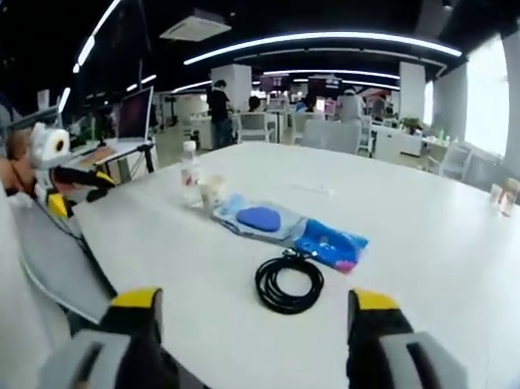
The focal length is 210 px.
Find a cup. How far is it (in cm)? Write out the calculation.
Location: (213, 190)
Opposite edges: (210, 177), (217, 207)
Size in pixels = √((217 − 210)² + (207 − 177)²) = 31 px
Physical size ≈ 7.8 cm
Depth = focal length × physical size / size in pixels = 210 × 7.8 / 31 = 52.8 cm
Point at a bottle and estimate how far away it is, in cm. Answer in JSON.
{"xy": [190, 165], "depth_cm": 52.1}
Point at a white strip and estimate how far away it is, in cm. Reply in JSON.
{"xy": [320, 35], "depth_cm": 298.2}
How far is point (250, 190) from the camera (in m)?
0.667
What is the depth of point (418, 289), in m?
0.256
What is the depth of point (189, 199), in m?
0.567
